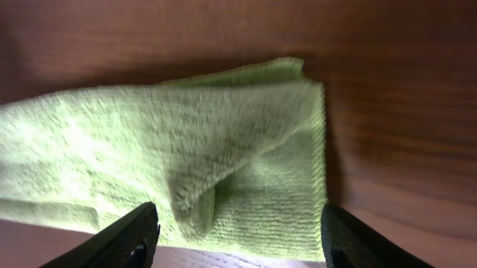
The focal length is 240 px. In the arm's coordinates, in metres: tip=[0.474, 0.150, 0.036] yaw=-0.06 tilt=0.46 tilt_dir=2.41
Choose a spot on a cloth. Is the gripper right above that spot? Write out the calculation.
Cloth: pixel (203, 144)
Going straight down, the gripper lands at: (258, 192)
Offset right in the image ≈ -0.021 m
Offset up in the image ≈ 0.027 m
Image right, in the arm's axes = (cos(yaw), sin(yaw)) = (cos(-0.06), sin(-0.06)) = (0.998, -0.060)
Image up, in the arm's axes = (-sin(yaw), cos(yaw)) = (0.060, 0.998)
Move = offset right × image right + offset up × image up = -0.021 × (0.998, -0.060) + 0.027 × (0.060, 0.998) = (-0.019, 0.028) m
Goal = tip + move = (0.474, 0.150) + (-0.019, 0.028) = (0.455, 0.178) m
Distance to move = √((-0.019)² + 0.028²) = 0.034 m
Lined up (within 0.02 m)? 0.034 ≥ 0.02, so no
